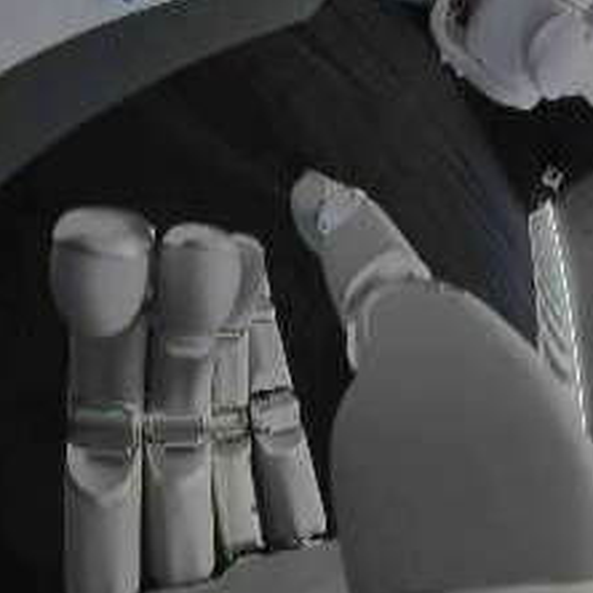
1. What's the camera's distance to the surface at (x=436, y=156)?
1.61 m.
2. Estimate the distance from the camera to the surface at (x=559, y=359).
1.51 m.
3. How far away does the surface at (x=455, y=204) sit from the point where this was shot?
1.58 m.
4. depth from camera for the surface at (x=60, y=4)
0.19 m.
